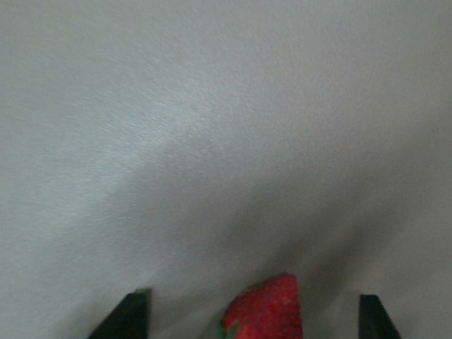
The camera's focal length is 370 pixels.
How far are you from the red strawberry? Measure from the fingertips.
0.030 m
